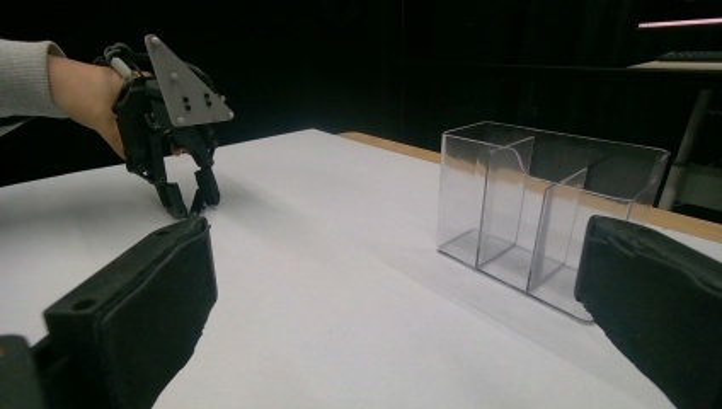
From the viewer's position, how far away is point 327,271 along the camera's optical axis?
293mm

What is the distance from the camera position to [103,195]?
453 mm

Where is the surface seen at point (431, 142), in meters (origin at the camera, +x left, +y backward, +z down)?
(-0.324, -1.687, -0.282)

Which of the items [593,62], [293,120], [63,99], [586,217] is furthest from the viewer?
[593,62]

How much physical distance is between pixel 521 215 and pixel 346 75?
1392mm

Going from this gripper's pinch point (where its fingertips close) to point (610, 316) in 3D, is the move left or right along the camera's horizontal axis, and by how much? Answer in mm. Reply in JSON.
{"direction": "right", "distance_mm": 44}

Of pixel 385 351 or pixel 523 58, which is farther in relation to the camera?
pixel 523 58

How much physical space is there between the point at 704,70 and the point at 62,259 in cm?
121.7

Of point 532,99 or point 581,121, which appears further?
point 581,121

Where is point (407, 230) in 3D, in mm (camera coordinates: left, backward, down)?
(-45, -354, 25)

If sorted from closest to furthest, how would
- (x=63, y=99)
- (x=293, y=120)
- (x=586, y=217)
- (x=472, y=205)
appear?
(x=586, y=217), (x=472, y=205), (x=63, y=99), (x=293, y=120)

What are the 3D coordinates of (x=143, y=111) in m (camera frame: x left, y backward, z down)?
(0.204, -0.347, -0.087)

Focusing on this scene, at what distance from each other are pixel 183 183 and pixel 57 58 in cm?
18.5

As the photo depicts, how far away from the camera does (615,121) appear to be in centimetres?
175.2

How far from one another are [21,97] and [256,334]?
1.066 feet

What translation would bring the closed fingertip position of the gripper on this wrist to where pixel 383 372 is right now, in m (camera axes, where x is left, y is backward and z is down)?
(-0.004, -0.091, 0.086)

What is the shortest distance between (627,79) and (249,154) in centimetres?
94.1

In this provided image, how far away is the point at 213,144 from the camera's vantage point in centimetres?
40.0

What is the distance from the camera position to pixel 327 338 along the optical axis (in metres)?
0.228

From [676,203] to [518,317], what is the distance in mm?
1606

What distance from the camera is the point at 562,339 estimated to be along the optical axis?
222 millimetres

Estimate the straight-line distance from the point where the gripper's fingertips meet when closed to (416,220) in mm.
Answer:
266

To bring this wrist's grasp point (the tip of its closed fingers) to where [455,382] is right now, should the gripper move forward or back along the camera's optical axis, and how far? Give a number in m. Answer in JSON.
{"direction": "forward", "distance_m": 0.084}

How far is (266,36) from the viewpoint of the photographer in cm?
123.5

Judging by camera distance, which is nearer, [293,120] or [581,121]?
[293,120]

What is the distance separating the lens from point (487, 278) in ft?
0.922

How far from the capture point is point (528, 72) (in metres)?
1.111
